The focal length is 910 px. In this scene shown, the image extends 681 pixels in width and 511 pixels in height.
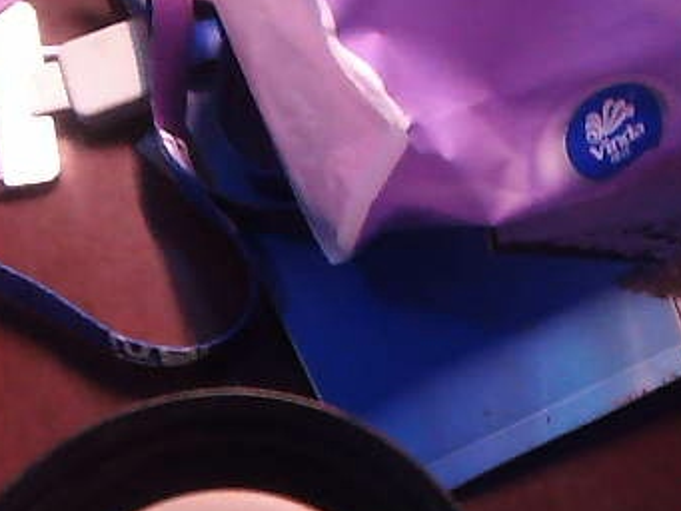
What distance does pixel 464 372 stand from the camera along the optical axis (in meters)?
0.240

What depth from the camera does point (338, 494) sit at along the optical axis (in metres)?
0.101

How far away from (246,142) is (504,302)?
84 mm

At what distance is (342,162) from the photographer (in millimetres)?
205

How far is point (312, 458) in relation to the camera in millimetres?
101

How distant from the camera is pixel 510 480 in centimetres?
23.7

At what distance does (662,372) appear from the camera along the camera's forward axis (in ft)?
0.796

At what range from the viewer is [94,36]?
271mm

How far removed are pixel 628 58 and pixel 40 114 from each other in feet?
0.531

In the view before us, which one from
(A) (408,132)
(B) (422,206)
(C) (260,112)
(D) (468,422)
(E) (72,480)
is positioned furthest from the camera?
(C) (260,112)

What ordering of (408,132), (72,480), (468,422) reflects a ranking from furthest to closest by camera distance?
(468,422) > (408,132) > (72,480)

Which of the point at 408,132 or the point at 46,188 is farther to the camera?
the point at 46,188

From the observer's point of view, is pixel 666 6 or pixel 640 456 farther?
pixel 640 456

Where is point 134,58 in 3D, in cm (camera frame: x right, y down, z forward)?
(-6.0, -5.7, 26.7)

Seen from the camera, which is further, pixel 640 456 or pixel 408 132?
pixel 640 456

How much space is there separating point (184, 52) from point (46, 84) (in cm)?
4.3

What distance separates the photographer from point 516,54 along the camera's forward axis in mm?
209

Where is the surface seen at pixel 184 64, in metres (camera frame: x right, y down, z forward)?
(-0.044, -0.054, 0.261)

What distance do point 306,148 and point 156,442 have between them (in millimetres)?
130

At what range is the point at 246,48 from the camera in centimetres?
23.3

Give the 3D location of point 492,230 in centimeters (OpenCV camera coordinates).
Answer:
(4.2, -0.7, 25.3)

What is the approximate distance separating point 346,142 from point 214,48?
0.284 feet

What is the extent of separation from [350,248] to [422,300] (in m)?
0.033
